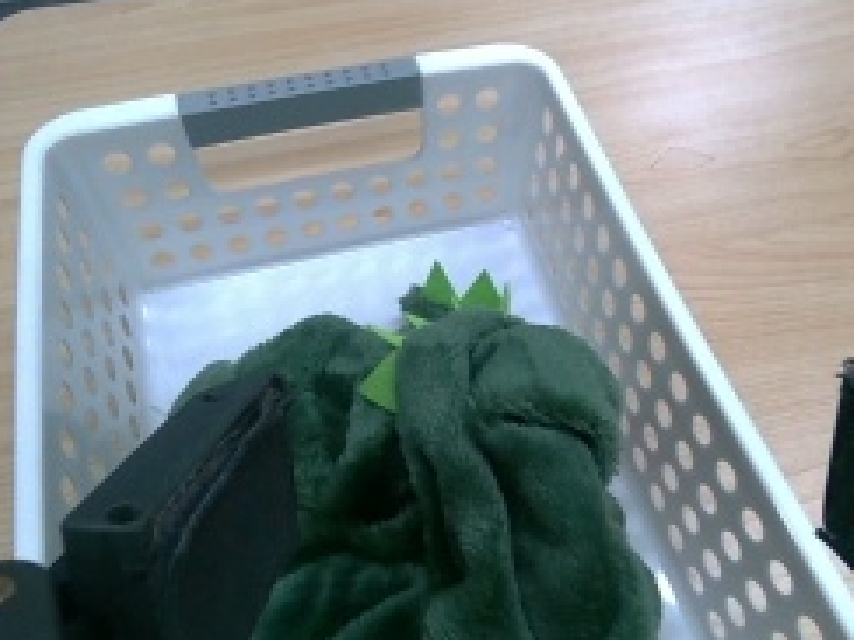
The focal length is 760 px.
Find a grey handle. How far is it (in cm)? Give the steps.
Position in the image: (253, 110)
Endpoints: (185, 121), (416, 82)
Size in the image = √((416 − 185)² + (121 − 82)²) = 234 px
True size ≈ 7.6 cm
Depth = focal length × true size / size in the image = 760 × 7.6 / 234 = 24.7 cm
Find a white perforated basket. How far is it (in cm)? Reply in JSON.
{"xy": [176, 267], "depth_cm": 28.6}
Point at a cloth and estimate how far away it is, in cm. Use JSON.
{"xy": [460, 624], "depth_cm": 15.4}
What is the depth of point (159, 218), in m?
0.267
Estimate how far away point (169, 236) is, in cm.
27.4
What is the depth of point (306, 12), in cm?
39.0
